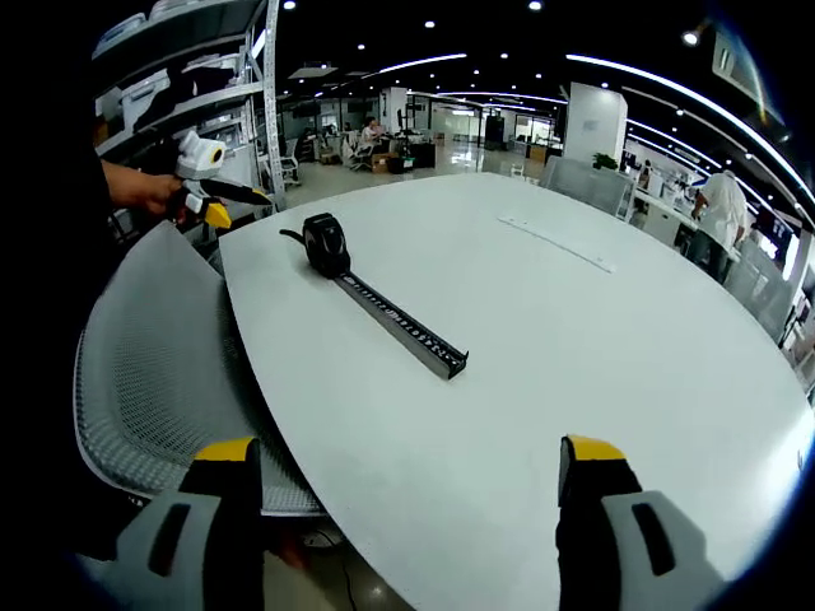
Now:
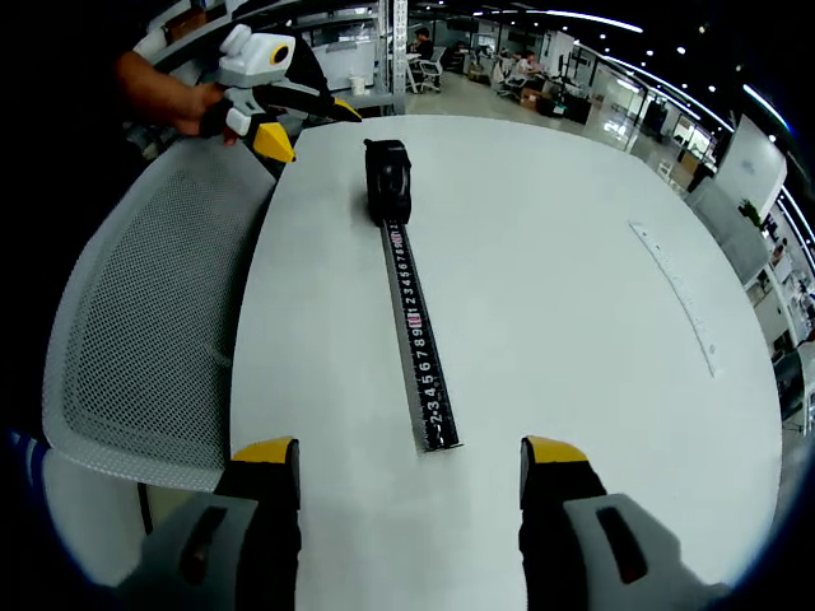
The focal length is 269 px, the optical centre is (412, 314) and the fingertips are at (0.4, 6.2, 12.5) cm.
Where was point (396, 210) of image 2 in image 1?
[342, 262]
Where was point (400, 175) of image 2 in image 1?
[339, 234]
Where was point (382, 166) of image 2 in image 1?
[325, 228]
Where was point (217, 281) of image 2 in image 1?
[210, 348]
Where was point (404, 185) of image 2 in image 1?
[342, 243]
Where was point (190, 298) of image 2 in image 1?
[195, 362]
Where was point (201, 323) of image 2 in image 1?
[216, 382]
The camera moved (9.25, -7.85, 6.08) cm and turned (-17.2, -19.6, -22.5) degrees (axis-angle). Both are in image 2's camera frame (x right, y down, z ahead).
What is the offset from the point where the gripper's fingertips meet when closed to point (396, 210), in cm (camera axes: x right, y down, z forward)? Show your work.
Same point in image 1: (342, 262)
Lens distortion: small
Without the rotation = (342, 262) rotated by (17.2, 19.6, 22.5) degrees = (476, 166)
Disparity in x = 476 - 396 = 80 px
Pixels from centre = 476 - 412 = 64 px
Depth = (focal length * move right - pixels from centre * move ahead) / disparity = (269 * 9.25 - 64 * 6.08) / 80 = (2488.25 - 389.12) / 80 = 2099.13 / 80 = 26.2 cm
Right of the camera ≈ -1.6 cm
Down from the camera ≈ -10.7 cm
Offset = (right, down, depth) - fingertips = (-1.6, -10.7, 26.2) - (0.4, 6.2, 12.5) = (-2.0, -16.9, 13.7) cm
Between the fingers? no
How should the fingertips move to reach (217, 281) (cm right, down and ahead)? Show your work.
Same point in image 1: (210, 348)
Lens distortion: significant, but it mostly cancels in the depth
Without the rotation = (210, 348) rotated by (17.2, 19.6, 22.5) degrees = (338, 215)
Disparity in x = 338 - 217 = 121 px
Pixels from centre = 338 - 412 = -74 px
Depth = (focal length * move right - pixels from centre * move ahead) / disparity = (269 * 9.25 - (-74) * 6.08) / 121 = (2488.25 - (-449.92)) / 121 = 2938.17 / 121 = 24.3 cm
Right of the camera ≈ -22.0 cm
Down from the camera ≈ -3.7 cm
Offset = (right, down, depth) - fingertips = (-22.0, -3.7, 24.3) - (0.4, 6.2, 12.5) = (-22.4, -9.9, 11.8) cm
Between the fingers? no
